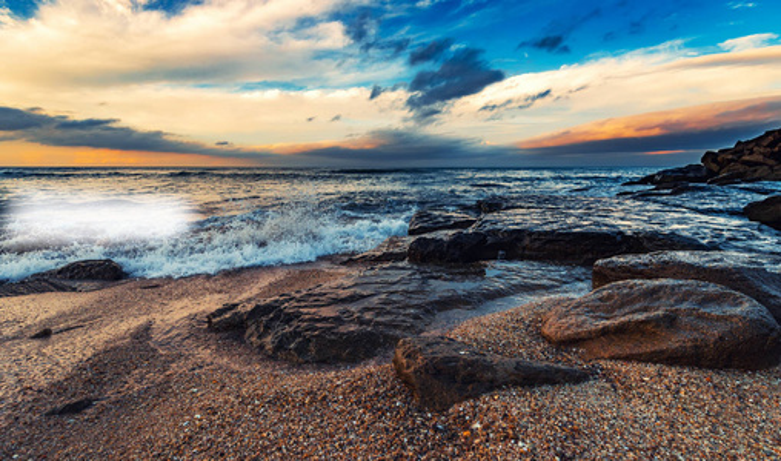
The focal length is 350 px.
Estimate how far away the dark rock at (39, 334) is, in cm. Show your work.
Edge pixels: (29, 337), (53, 331)
True size ≈ 25.8 cm
Apparent size = √((53 − 29)² + (337 − 331)²) = 25 px
Distance = focal length × true size ÷ apparent size = 350 × 25.8 ÷ 25 = 361.2 cm
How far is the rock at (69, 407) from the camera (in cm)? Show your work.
Edge pixels: (45, 415), (99, 398)
True size ≈ 39.3 cm
Apparent size = √((99 − 45)² + (415 − 398)²) = 57 px
Distance = focal length × true size ÷ apparent size = 350 × 39.3 ÷ 57 = 241.3 cm
